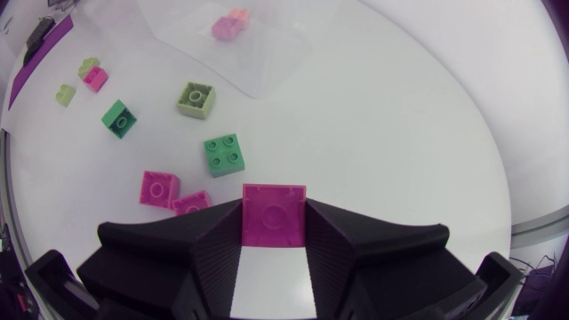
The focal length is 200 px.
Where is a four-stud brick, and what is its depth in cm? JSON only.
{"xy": [223, 153], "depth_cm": 17.6}
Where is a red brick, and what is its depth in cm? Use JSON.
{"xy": [273, 213], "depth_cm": 9.4}
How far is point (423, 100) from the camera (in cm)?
27.2
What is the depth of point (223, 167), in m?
0.17
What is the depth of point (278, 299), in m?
0.15
